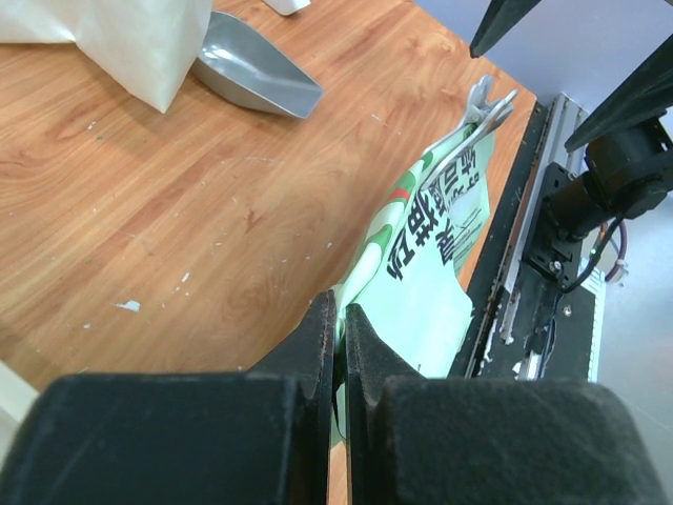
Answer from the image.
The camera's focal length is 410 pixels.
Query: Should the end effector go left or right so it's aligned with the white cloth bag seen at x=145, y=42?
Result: For the white cloth bag seen at x=145, y=42, it's left.
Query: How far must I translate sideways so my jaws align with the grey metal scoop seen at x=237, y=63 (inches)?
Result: Something like 4.5 inches to the left.
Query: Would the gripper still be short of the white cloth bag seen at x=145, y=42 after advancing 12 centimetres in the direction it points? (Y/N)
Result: Y
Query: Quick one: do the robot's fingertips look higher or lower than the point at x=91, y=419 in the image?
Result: The robot's fingertips are higher in the image.
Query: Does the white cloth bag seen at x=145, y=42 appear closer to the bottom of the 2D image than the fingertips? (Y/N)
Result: N.
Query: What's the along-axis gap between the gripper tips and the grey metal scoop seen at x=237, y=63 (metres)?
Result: Something like 0.333 metres.
